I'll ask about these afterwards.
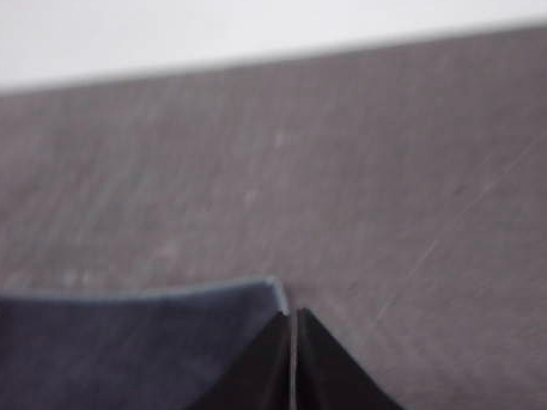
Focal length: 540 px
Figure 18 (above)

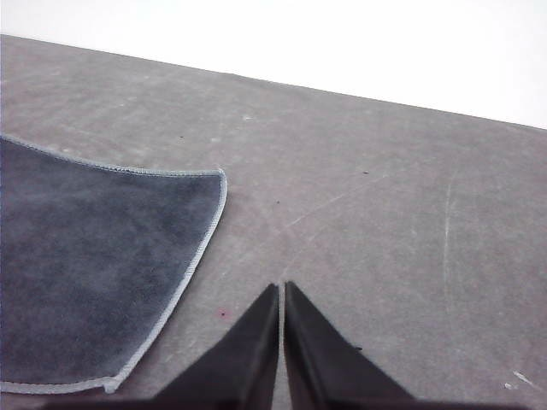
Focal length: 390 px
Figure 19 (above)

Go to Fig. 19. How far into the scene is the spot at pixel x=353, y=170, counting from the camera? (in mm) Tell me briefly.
Roughly 452mm.
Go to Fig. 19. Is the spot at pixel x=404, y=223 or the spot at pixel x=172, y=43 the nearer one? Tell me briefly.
The spot at pixel x=404, y=223 is in front.
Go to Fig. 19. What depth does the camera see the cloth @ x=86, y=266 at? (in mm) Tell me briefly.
Roughly 277mm.
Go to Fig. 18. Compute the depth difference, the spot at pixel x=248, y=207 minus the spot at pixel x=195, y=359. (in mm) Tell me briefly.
The spot at pixel x=248, y=207 is 111mm farther back.
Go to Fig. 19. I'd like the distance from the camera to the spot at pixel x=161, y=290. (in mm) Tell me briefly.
That's 266mm.
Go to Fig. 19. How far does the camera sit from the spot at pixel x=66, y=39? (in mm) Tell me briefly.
742mm, roughly.
